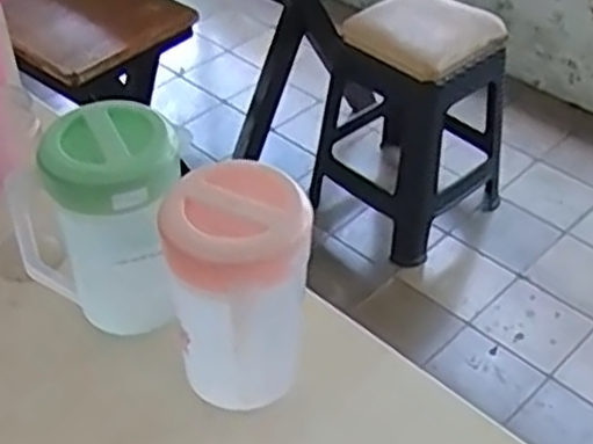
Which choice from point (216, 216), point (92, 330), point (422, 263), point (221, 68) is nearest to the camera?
point (216, 216)

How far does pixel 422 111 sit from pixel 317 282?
43.6cm

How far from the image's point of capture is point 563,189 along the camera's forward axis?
2229mm

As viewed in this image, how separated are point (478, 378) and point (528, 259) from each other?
0.408 m

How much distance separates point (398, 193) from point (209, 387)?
117.5 cm

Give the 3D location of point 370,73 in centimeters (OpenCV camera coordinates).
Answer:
(19.6, -39.3, 225.2)

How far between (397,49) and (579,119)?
0.883 m

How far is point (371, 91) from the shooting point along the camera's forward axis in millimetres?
2277

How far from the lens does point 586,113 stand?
2.486m

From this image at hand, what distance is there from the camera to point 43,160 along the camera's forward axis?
757mm

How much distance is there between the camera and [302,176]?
2.387m

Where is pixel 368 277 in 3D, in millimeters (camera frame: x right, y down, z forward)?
(167, 130, 1989)

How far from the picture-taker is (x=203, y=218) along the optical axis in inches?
28.06

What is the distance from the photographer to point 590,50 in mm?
2406

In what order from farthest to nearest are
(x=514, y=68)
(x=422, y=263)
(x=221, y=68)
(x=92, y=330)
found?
(x=221, y=68), (x=514, y=68), (x=422, y=263), (x=92, y=330)

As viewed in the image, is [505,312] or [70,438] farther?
[505,312]

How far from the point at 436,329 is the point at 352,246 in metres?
0.346

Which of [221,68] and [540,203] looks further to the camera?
[221,68]

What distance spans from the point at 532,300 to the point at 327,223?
532 millimetres

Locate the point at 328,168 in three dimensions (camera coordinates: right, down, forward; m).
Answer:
(0.079, -0.130, 2.075)

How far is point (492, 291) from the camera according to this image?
200.8 centimetres

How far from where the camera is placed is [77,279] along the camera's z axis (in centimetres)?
87.3

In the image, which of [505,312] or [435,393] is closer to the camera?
[435,393]
